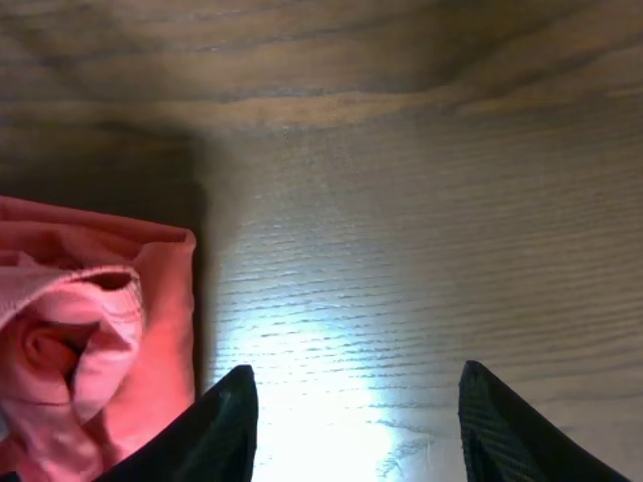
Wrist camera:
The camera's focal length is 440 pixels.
Query: I'd like the distance from the camera to the surface at (402, 451). [centimeters] Use a full sentence.
Result: The distance between the lens and the surface at (402, 451) is 24.8 cm.
Query: how far away is the surface at (32, 149) from the camera in this shot
[centimeters] Use a full sentence.
Result: The estimated depth of the surface at (32, 149) from the camera is 24.9 cm.
Query: More than 40 cm between the camera and the surface at (413, 115)?
Result: no
Query: Range to the surface at (302, 131)? [centimeters] Use a full sentence.
Result: The distance from the camera to the surface at (302, 131) comes out to 23.1 cm.
Query: Range to the surface at (369, 411)? [centimeters] Tell me briefly.
Result: The surface at (369, 411) is at a depth of 24.7 cm.
Query: What's the depth of the surface at (642, 86) in this frame? [centimeters] Tell me briefly.
Result: The surface at (642, 86) is at a depth of 20.9 cm.
Query: How far is the surface at (614, 182) from where the picture was taken? [centimeters] Use a full sentence.
Result: From the viewpoint of this photo, the surface at (614, 182) is 21.6 cm away.
